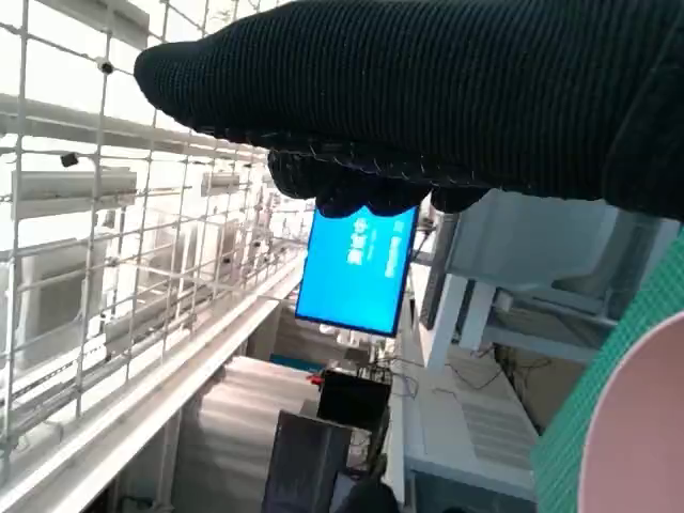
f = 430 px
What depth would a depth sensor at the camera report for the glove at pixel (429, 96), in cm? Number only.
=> 6.2
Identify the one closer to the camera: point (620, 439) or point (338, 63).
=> point (338, 63)
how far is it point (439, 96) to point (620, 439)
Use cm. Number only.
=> 20.1
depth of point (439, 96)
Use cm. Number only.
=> 6.2
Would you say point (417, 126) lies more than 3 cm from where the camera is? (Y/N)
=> Y
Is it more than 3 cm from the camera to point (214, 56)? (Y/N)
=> Y
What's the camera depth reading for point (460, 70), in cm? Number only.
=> 6.0
